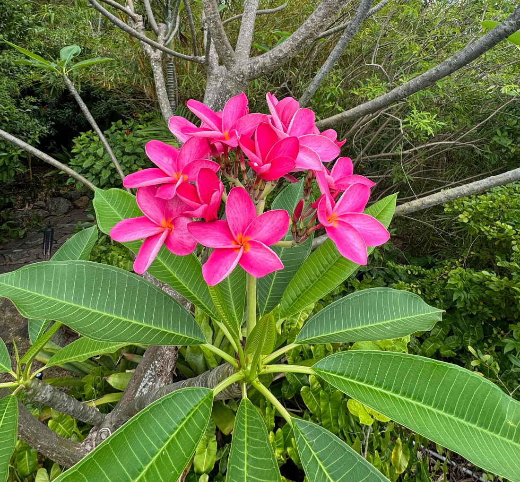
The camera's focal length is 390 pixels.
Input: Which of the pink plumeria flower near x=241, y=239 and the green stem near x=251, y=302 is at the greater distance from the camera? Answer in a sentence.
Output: The farther one is the green stem.
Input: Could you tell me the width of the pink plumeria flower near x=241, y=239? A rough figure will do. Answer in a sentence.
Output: It's about 3 in across.
